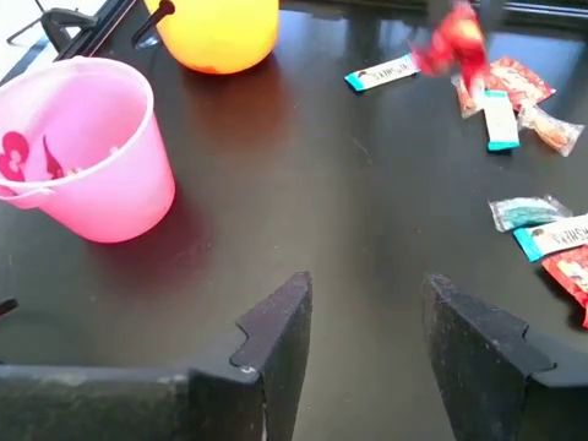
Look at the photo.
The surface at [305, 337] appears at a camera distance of 9.2 cm.
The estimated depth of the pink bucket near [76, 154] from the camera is 42.2 cm.
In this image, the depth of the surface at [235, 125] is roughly 47.9 cm.
